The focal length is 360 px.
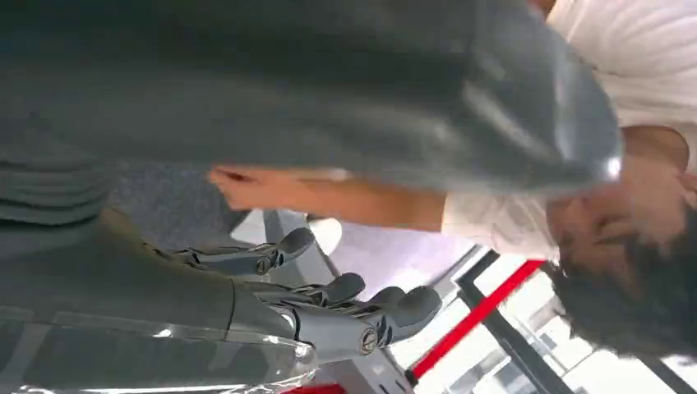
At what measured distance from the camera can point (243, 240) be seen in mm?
1647

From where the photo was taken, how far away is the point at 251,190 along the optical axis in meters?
0.522

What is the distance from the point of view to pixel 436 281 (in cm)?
328.9

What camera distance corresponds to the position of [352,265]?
238.6cm

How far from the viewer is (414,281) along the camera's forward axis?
305.9cm

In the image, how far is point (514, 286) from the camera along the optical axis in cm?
134.3
